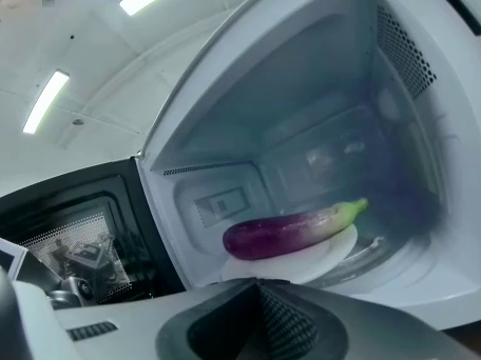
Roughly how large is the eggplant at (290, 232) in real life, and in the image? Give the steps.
Real size ~ 13.8 cm
Edges: (223, 246), (354, 220)
Apparent size = sqrt((354 - 223)**2 + (246 - 220)**2) = 134 px
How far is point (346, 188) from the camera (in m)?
0.298
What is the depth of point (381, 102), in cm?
14.1
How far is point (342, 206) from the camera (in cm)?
14.4
